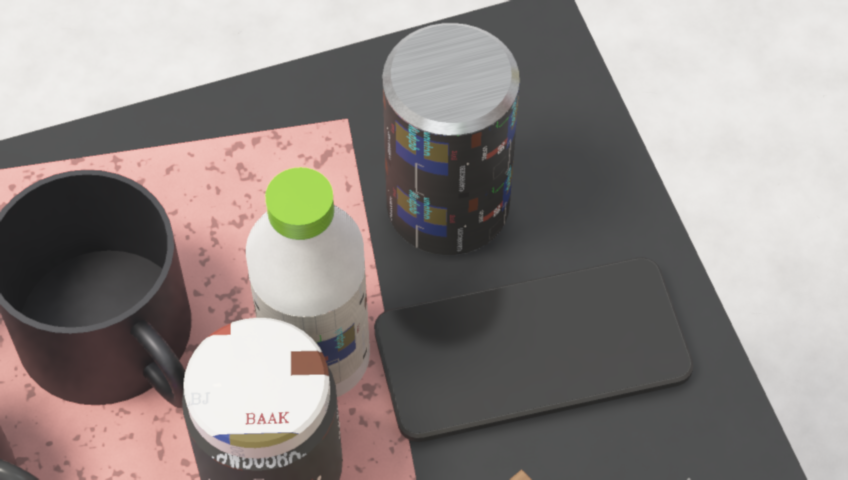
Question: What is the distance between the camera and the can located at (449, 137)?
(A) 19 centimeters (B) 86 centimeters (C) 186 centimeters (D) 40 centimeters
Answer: (B) 86 centimeters

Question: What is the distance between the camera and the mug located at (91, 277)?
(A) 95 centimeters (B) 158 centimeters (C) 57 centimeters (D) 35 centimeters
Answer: (A) 95 centimeters

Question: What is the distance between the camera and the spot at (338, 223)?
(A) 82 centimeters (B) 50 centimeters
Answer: (A) 82 centimeters

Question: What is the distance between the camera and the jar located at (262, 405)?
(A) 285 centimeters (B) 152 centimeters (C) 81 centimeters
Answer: (C) 81 centimeters

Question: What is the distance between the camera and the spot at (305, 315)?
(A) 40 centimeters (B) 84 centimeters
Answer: (B) 84 centimeters

